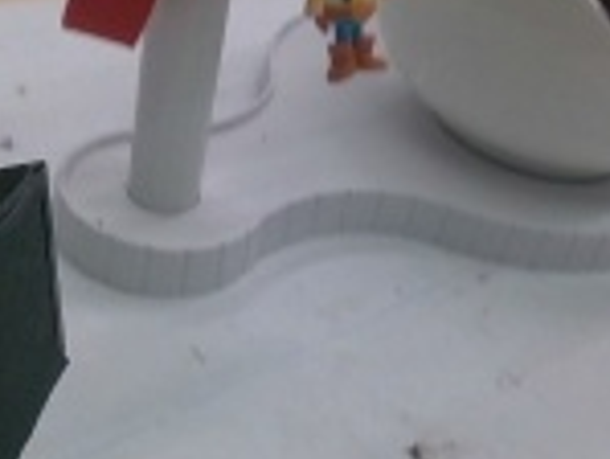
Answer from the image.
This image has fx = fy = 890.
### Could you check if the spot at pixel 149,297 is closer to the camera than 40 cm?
yes

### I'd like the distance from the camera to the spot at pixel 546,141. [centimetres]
27.0 cm

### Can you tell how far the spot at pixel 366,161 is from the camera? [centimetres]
28.3 cm

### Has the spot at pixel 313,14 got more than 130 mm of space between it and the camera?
yes

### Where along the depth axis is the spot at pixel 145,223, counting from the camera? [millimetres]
235 mm

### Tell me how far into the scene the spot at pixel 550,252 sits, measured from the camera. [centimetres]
27.5 cm

